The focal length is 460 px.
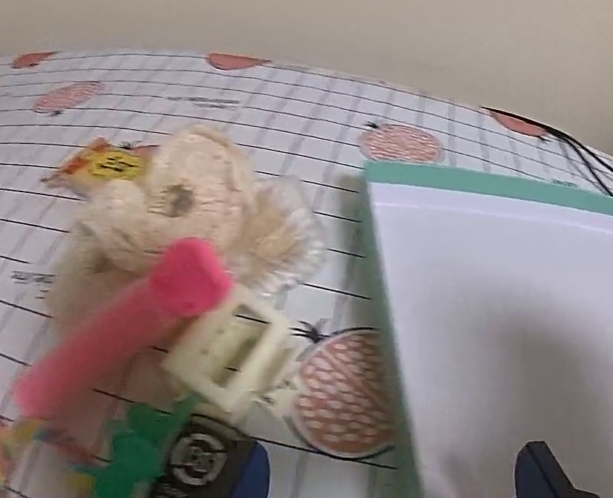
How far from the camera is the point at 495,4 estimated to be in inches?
15.44

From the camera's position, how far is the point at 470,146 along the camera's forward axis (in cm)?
35.9

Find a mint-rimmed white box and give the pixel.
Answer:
[548, 305]

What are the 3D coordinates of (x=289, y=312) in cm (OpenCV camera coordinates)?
(-0.8, 3.1, 22.2)

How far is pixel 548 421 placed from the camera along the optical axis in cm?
18.2

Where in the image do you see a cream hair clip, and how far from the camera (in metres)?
[236, 353], 0.172 metres

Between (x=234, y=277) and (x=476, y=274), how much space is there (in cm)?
13.6

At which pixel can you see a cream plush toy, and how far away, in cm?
(169, 216), 19.8 cm

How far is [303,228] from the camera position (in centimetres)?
23.2

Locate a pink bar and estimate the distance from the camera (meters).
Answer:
[125, 327], 0.163 meters

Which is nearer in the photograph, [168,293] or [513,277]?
[168,293]

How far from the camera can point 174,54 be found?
45.1cm

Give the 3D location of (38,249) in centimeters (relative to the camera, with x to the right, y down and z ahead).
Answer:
(-16.4, -0.7, 24.4)

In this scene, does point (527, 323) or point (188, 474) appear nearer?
point (188, 474)

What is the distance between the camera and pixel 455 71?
448mm

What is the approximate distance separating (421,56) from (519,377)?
369 millimetres

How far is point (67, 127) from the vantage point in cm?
34.5

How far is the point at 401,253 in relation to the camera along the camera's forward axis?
0.25 m

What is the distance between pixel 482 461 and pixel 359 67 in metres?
0.41

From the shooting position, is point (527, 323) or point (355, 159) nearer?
point (527, 323)

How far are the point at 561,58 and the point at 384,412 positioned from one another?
42.4 cm
